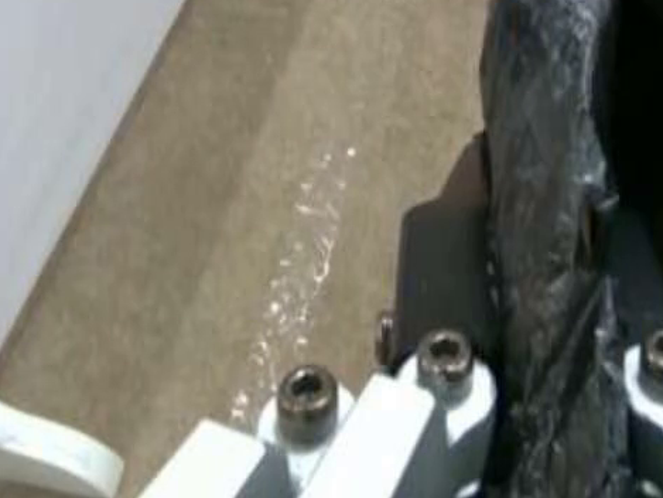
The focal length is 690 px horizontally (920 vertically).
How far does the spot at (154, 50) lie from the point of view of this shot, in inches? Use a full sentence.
The spot at (154, 50) lies at roughly 32.1 inches from the camera.

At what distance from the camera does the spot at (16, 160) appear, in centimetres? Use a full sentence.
In this image, the depth of the spot at (16, 160) is roughly 64.5 centimetres.

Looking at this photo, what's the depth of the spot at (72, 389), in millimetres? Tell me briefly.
The spot at (72, 389) is at a depth of 654 millimetres.

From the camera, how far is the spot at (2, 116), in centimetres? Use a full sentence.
The distance from the camera to the spot at (2, 116) is 62.5 centimetres.

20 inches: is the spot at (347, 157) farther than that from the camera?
yes

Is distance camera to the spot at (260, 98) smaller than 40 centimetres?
no

